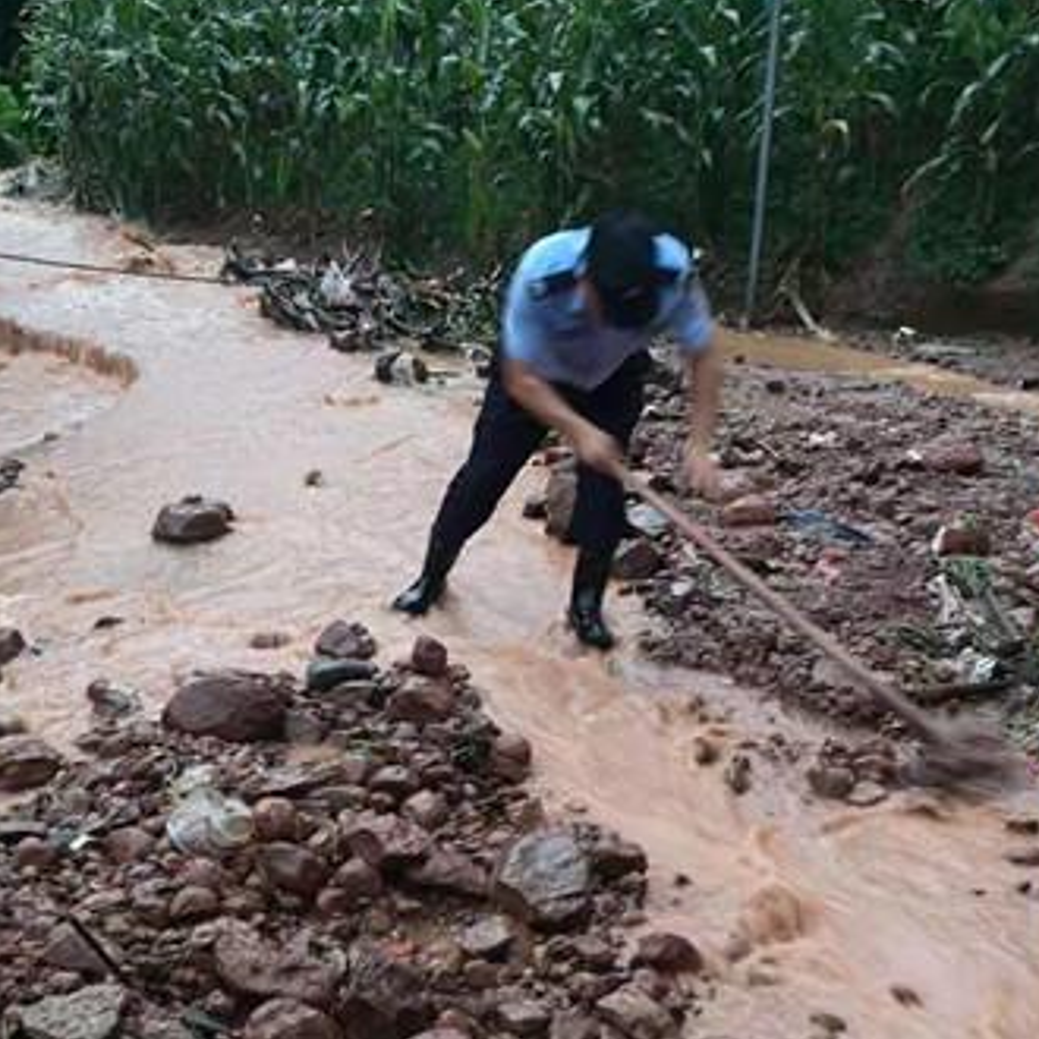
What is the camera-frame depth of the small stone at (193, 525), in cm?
563.7
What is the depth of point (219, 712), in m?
3.90
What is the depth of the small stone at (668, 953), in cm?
318.4
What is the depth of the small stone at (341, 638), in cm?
442.2
